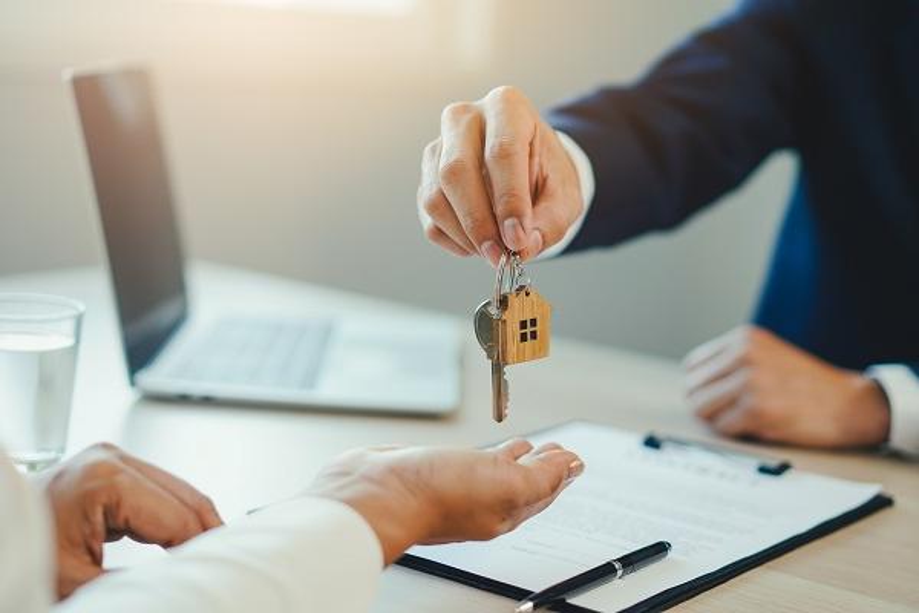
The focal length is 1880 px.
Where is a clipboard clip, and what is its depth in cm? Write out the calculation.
Position in the image: (722, 452)
Endpoints: (645, 435), (789, 468)
Span in pixels = √((789 − 645)² + (468 − 435)²) = 148 px
Real span ≈ 9.8 cm
Distance = focal length × real span / span in pixels = 1880 × 9.8 / 148 = 124.5 cm
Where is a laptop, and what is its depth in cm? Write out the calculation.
Position in the image: (233, 336)
Endpoints: (68, 78), (444, 413)
Span in pixels = √((444 − 68)² + (413 − 78)²) = 504 px
Real span ≈ 38.7 cm
Distance = focal length × real span / span in pixels = 1880 × 38.7 / 504 = 144.4 cm
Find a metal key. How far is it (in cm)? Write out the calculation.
Position in the image: (492, 354)
Endpoints: (483, 302), (503, 420)
Span in pixels = √((503 − 483)² + (420 − 302)²) = 120 px
Real span ≈ 6.9 cm
Distance = focal length × real span / span in pixels = 1880 × 6.9 / 120 = 108.1 cm
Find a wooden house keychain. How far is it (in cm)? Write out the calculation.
Position in the image: (512, 327)
Endpoints: (500, 422), (518, 256)
Span in pixels = √((518 − 500)² + (422 − 256)²) = 167 px
Real span ≈ 9.6 cm
Distance = focal length × real span / span in pixels = 1880 × 9.6 / 167 = 108.1 cm
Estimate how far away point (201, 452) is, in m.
1.249
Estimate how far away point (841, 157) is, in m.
1.725
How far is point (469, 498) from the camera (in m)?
0.979
